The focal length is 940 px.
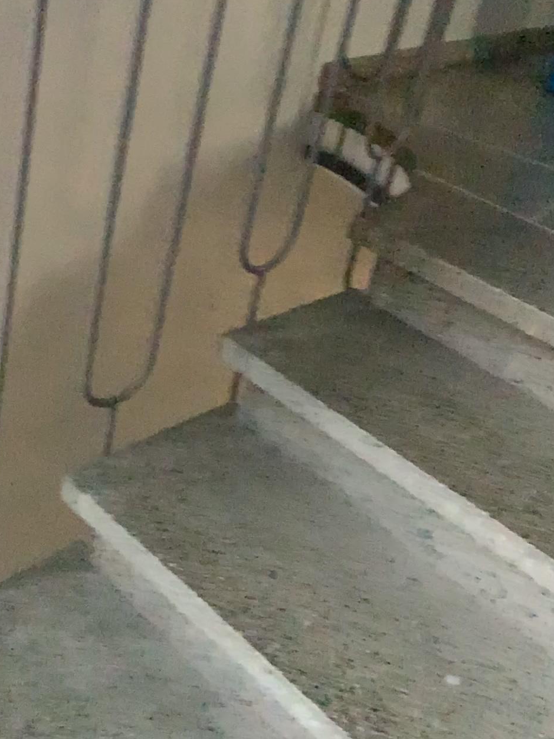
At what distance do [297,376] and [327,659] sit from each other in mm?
449

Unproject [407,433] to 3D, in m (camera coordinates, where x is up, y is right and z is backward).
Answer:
(-0.10, 0.20, -1.44)

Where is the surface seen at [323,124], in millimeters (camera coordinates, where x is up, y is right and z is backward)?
(570, 108, -2155)

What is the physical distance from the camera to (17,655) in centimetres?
135

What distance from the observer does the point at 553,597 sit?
1328 mm

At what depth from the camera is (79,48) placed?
161 centimetres

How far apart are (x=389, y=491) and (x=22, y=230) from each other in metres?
0.84

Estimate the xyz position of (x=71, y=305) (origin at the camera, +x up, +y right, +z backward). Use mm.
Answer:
(132, -428, -1937)

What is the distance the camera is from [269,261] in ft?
8.19

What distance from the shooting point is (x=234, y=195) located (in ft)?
7.35

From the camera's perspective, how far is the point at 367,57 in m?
2.36

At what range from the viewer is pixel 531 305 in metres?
1.53

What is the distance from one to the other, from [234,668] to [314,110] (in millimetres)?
1340

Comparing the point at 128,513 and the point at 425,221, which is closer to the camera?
the point at 128,513

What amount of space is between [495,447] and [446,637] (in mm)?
294

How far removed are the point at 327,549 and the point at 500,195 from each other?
0.94m

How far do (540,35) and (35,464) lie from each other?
2729mm

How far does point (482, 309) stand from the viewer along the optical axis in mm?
1597

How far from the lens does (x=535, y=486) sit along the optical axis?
1.39 m

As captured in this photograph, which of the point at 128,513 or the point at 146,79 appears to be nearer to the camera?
the point at 128,513
